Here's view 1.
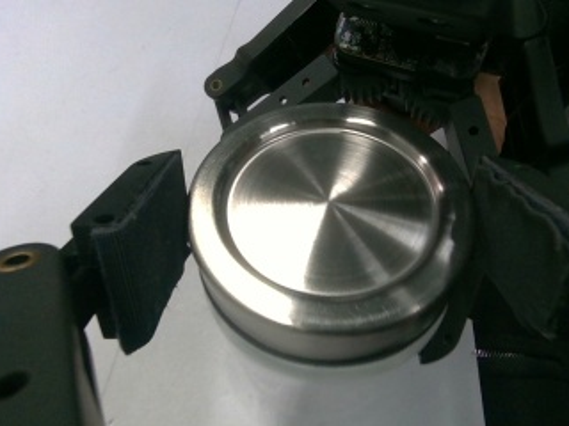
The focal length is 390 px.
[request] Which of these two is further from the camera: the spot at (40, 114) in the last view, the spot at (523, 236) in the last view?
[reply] The spot at (40, 114) in the last view sits farther back.
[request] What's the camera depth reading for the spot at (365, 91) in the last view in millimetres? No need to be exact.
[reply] 138 mm or so.
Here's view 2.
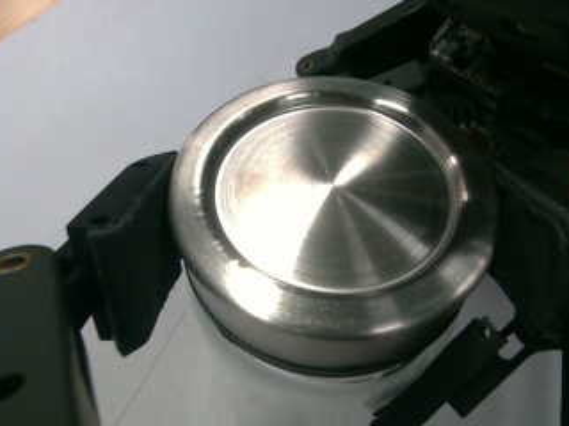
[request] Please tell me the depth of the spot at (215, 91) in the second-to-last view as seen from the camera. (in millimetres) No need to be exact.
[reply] Its depth is about 147 mm.
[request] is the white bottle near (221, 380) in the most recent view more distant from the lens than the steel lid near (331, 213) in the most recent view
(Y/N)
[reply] Y.
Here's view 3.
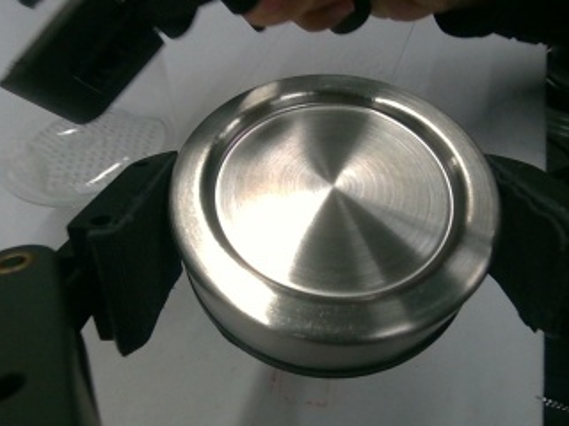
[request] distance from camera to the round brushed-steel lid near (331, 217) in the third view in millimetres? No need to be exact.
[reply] Somewhere near 84 mm.
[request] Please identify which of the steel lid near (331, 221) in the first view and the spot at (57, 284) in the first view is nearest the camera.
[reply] The spot at (57, 284) in the first view is closer.
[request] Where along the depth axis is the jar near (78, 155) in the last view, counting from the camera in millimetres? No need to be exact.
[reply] About 231 mm.
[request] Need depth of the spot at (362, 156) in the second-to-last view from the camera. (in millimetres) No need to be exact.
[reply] Somewhere near 92 mm.
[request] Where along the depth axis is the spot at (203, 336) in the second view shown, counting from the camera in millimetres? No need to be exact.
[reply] It's about 214 mm away.
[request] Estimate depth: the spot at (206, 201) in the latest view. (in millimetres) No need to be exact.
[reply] 86 mm.
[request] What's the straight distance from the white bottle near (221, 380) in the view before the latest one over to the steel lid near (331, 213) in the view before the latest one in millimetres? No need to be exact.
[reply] They're about 153 mm apart.
